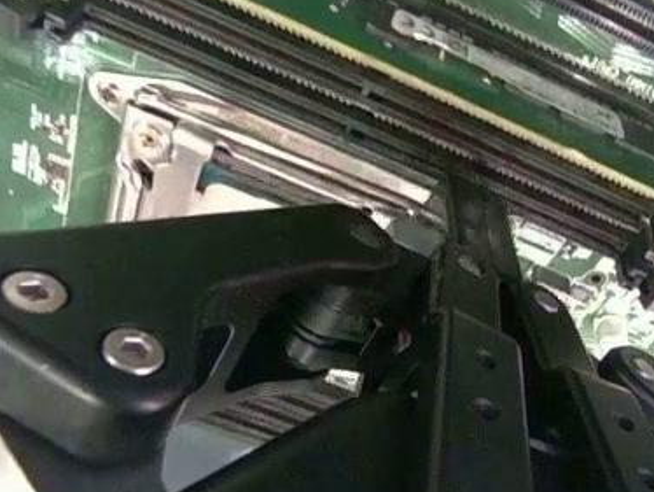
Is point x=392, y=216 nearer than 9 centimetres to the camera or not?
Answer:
no
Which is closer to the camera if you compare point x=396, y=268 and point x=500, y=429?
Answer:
point x=500, y=429
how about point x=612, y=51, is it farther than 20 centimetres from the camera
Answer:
no
